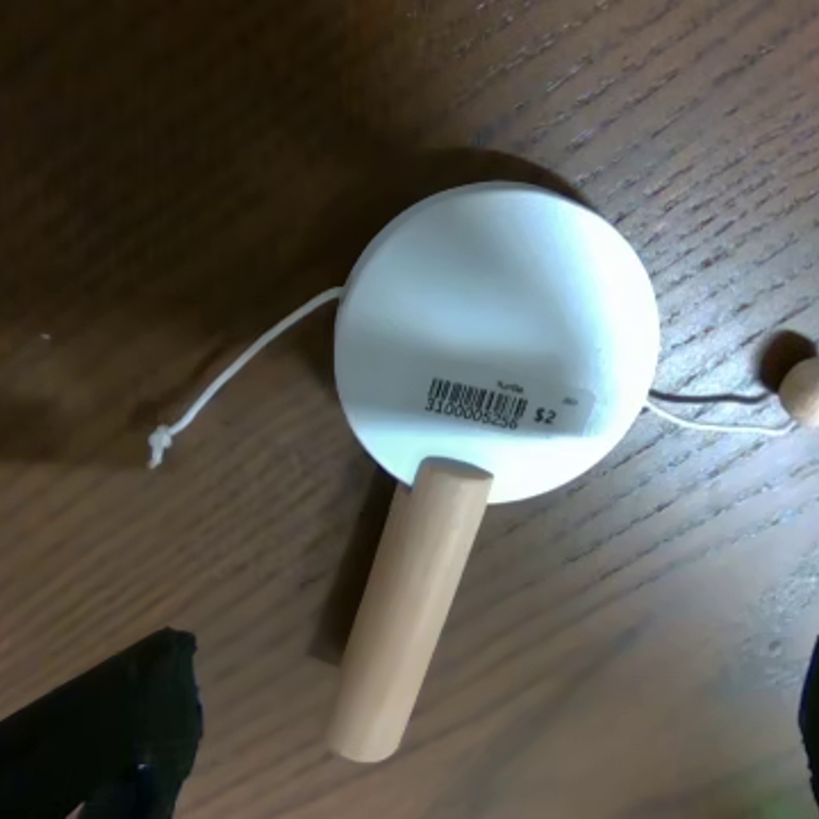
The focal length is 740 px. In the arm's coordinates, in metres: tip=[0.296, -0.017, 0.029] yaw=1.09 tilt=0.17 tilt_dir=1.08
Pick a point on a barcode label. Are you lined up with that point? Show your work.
Barcode label: pixel (456, 399)
Going straight down, the gripper lands at: (456, 552)
Offset right in the picture ~ 0.000 m
Offset up in the picture ~ 0.025 m
Picture right, in the arm's axes = (cos(yaw), sin(yaw)) = (cos(1.09), sin(1.09)) = (0.462, 0.887)
Picture up, in the arm's axes = (-sin(yaw), cos(yaw)) = (-0.887, 0.462)
Move = offset right * picture right + offset up * picture up = 0.000 * (0.462, 0.887) + 0.025 * (-0.887, 0.462) = (-0.022, 0.012) m
New position = tip + move = (0.296, -0.017) + (-0.022, 0.012) = (0.274, -0.005) m
Distance to move = sqrt((-0.022)**2 + 0.012**2) = 0.025 m
Lined up (within 0.02 m)? 0.025 >= 0.02, so no
